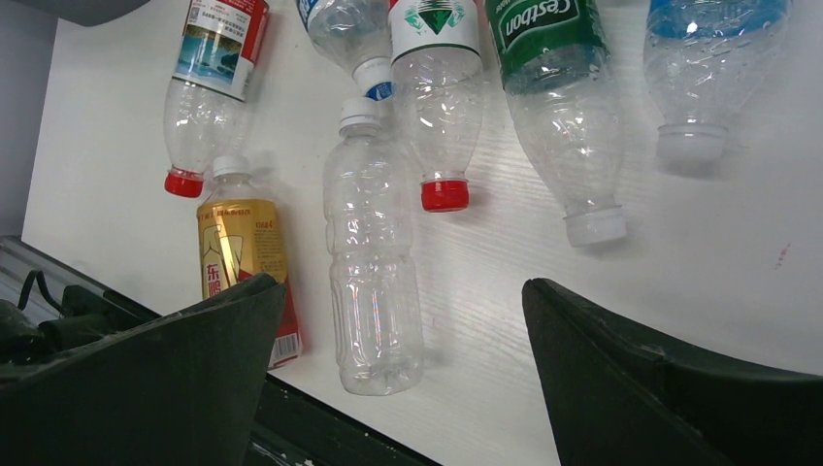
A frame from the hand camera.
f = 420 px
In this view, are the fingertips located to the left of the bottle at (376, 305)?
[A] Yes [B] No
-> [B] No
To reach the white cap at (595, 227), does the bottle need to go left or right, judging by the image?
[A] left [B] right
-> [B] right
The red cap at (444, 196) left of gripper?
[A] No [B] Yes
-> [A] No
